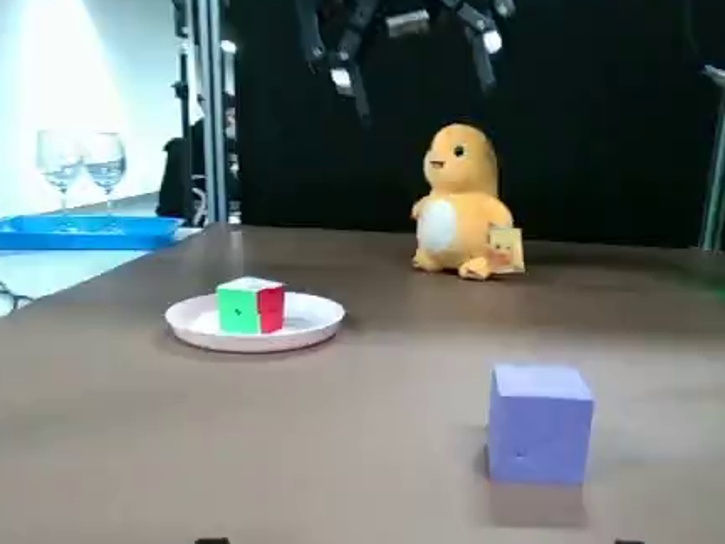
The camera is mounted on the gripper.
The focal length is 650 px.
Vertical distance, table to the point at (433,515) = 0 mm
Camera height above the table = 208 mm
